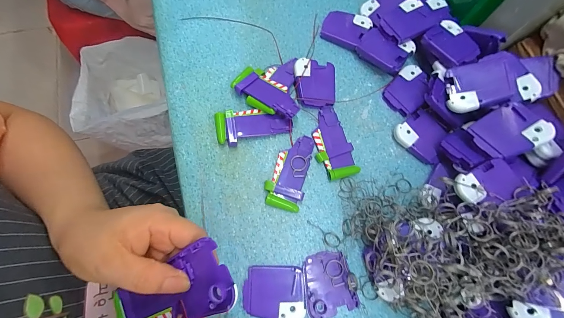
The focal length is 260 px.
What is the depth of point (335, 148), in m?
0.309
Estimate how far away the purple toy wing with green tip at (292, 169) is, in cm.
30.1
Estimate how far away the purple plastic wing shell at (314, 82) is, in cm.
33.0
